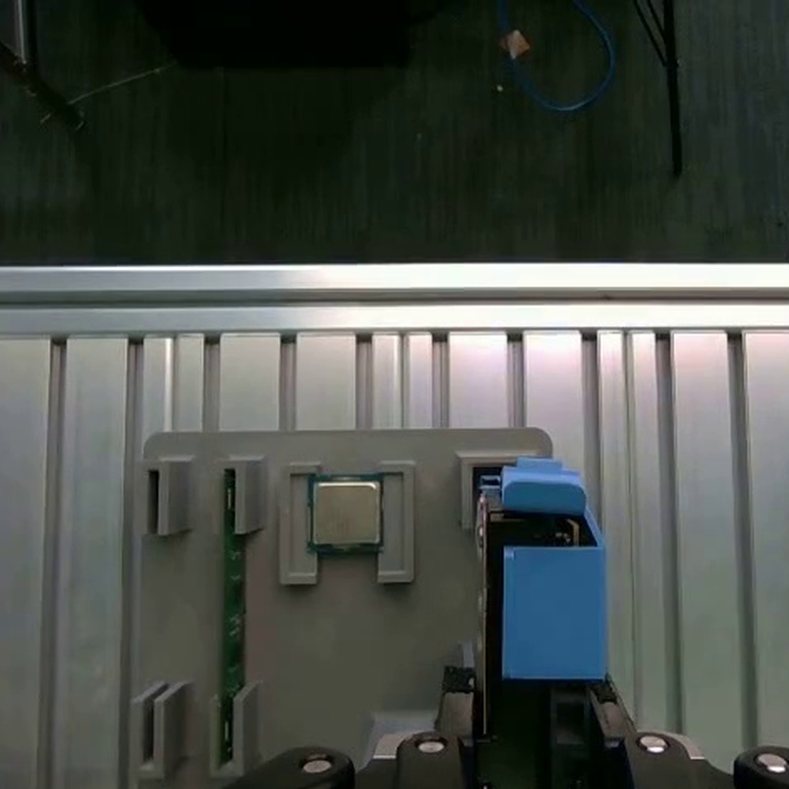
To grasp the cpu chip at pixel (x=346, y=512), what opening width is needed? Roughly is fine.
Approx. 0.03 metres

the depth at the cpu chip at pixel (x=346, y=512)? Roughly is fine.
Approx. 0.32 metres

